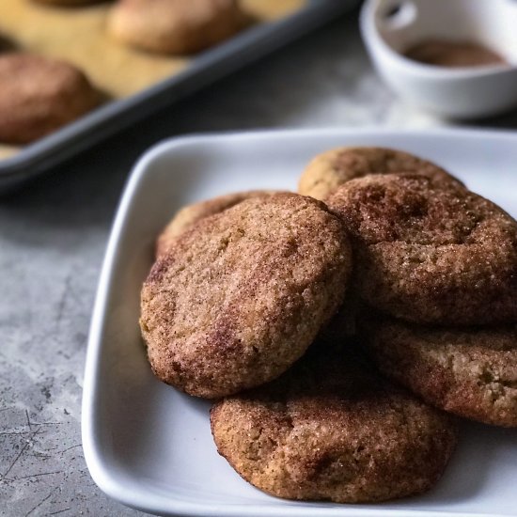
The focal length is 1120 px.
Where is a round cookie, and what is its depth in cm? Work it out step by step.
Position in the image: (333, 434)
Edges: (211, 421), (453, 446)
Size in pixels = √((453 - 211)² + (446 - 421)²) = 243 px
Real size ≈ 6.8 cm
Depth = focal length · real size / size in pixels = 1120 · 6.8 / 243 = 31.3 cm
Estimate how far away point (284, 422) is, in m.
0.316
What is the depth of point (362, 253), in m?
0.325
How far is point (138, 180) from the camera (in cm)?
40.7
